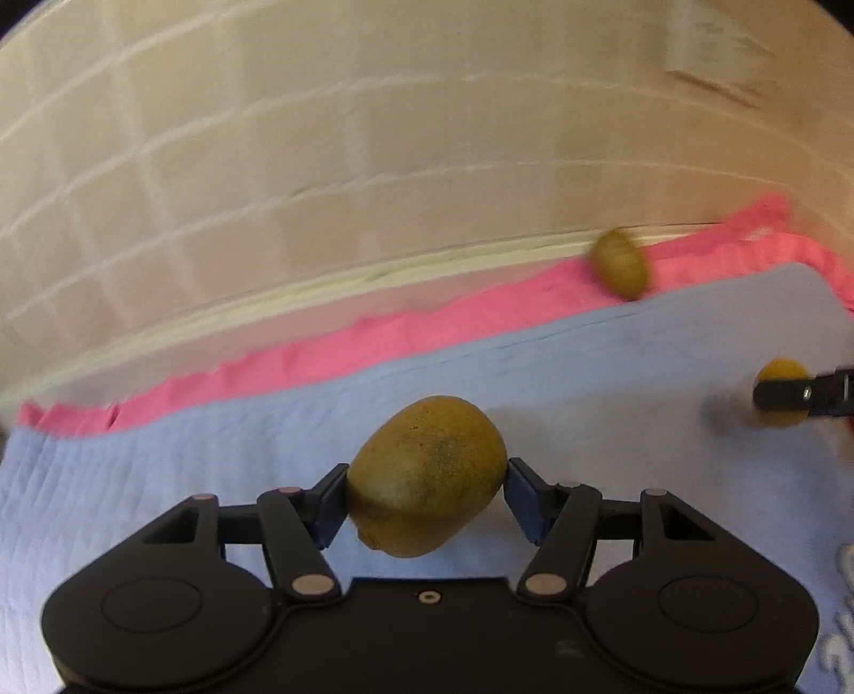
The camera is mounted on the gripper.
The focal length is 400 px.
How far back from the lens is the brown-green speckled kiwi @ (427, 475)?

123 millimeters.

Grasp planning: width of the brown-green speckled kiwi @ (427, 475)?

62 millimeters.

